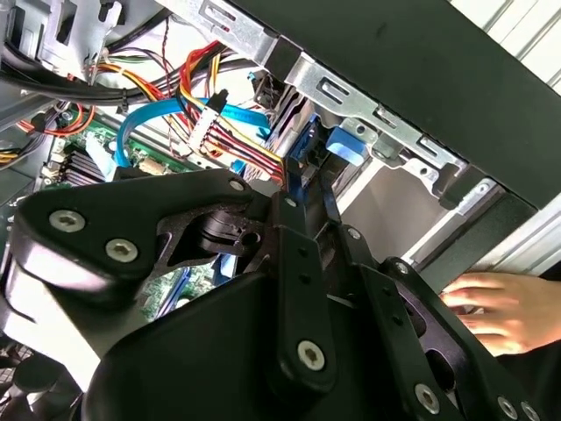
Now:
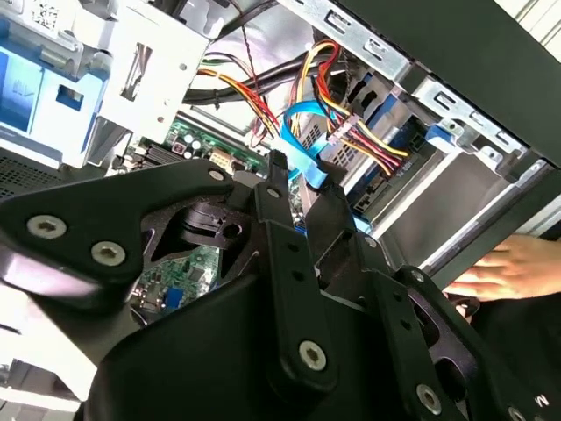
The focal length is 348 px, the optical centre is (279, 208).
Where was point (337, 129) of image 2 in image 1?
[194, 127]
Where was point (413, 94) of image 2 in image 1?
[286, 80]
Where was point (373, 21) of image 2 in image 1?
out of view
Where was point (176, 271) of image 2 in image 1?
hidden
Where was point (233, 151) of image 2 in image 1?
[168, 162]
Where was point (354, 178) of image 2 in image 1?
hidden
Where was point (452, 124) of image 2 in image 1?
[361, 127]
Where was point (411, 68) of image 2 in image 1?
[276, 45]
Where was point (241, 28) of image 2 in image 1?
[166, 22]
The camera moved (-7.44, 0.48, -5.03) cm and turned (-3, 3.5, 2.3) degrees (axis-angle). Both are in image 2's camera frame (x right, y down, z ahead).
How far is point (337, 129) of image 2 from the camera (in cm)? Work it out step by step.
Match in image 1: (194, 127)
Lens distortion: small
With the camera's turn undone = (194, 127) rotated by (3, -3.5, -2.3) degrees = (166, 110)
Disparity in x = 166 - 337 = -171 px
Pixels from centre = 166 - 279 = -113 px
Depth = (focal length * move right - pixels from centre * move ahead) / disparity = (348 * (-7.44) - (-113) * (-5.03)) / (-171) = (-2589.12 - 568.39) / (-171) = -3157.51 / (-171) = 18.5 cm
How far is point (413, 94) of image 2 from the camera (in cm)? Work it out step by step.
Match in image 1: (286, 80)
Lens distortion: small
With the camera's turn undone = (286, 80) rotated by (3, -3.5, -2.3) degrees = (259, 59)
Disparity in x = 259 - 413 = -154 px
Pixels from centre = 259 - 279 = -20 px
Depth = (focal length * move right - pixels from centre * move ahead) / disparity = (348 * (-7.44) - (-20) * (-5.03)) / (-154) = (-2589.12 - 100.6) / (-154) = -2689.72 / (-154) = 17.5 cm
